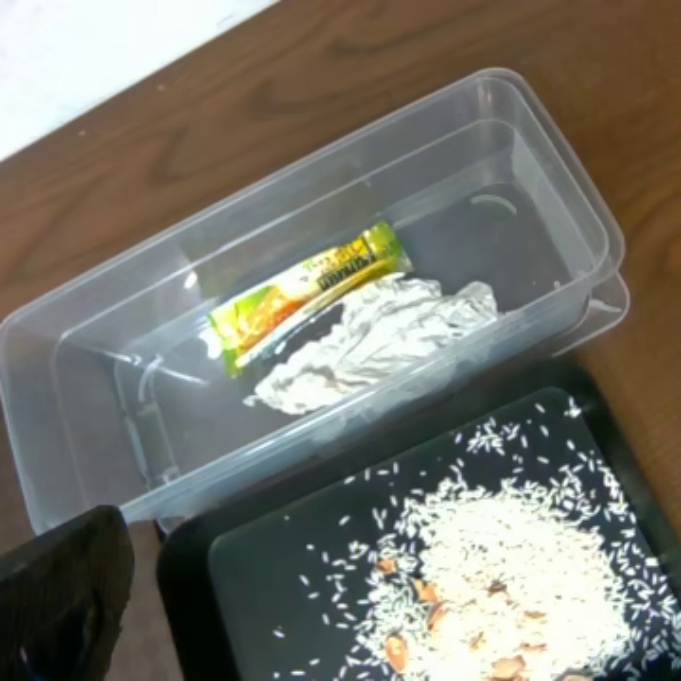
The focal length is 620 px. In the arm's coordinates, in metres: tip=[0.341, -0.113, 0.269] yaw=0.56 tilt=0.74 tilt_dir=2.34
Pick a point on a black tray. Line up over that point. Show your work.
Black tray: pixel (235, 558)
Where the gripper would land: (515, 533)
Gap right in the picture ≈ -0.171 m
Gap up in the picture ≈ -0.017 m
Picture right, in the arm's axes = (cos(yaw), sin(yaw)) = (cos(0.56), sin(0.56)) = (0.847, 0.531)
Picture up, in the arm's axes = (-sin(yaw), cos(yaw)) = (-0.531, 0.847)
Move = gap right * picture right + gap up * picture up = -0.171 * (0.847, 0.531) + (-0.017) * (-0.531, 0.847) = (-0.136, -0.105) m
New position = tip + move = (0.341, -0.113) + (-0.136, -0.105) = (0.205, -0.218) m
Length of the move = sqrt((-0.136)^2 + (-0.105)^2) = 0.172 m
Lined up already (within 0.02 m)? 0.172 >= 0.02, so no
